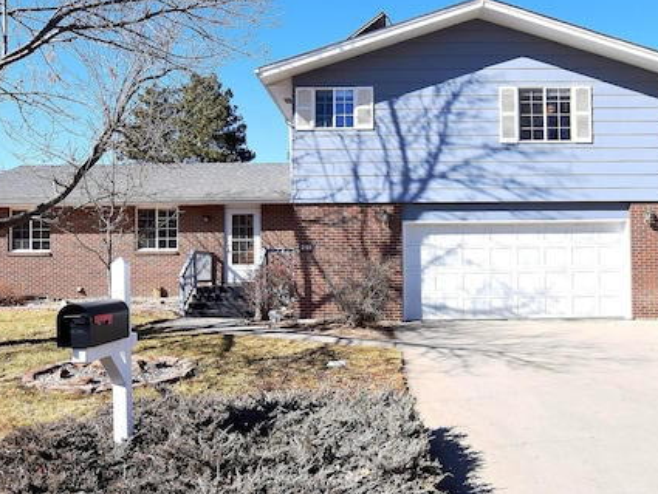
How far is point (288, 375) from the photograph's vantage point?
7567mm

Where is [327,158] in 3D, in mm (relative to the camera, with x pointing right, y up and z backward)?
(-41, 1841, -12689)

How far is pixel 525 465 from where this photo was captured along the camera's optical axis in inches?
194

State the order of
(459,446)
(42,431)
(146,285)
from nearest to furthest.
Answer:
(42,431)
(459,446)
(146,285)

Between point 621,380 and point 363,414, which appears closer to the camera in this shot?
point 363,414

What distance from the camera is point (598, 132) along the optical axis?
1291cm

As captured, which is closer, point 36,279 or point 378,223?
point 378,223

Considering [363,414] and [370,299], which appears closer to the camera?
[363,414]

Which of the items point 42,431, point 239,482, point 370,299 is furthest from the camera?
point 370,299

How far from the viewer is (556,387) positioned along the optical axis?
23.9ft

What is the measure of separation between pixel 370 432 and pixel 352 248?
28.1 feet

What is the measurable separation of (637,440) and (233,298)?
33.8 ft

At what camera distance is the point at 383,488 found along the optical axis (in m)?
3.50

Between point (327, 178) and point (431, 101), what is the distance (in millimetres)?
2710

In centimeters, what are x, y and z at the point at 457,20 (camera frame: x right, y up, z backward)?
(264, 468, -1268)

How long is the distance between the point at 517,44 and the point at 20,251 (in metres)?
13.7

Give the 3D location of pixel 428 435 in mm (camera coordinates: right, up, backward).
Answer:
(707, -1356, -4465)

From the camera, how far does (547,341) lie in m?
10.4

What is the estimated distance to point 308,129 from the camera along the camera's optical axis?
12617mm

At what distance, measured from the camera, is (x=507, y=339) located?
10.5 meters

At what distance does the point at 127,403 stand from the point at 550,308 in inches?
425

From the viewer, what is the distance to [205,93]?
21.3 meters

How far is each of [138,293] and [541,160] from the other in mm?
10568
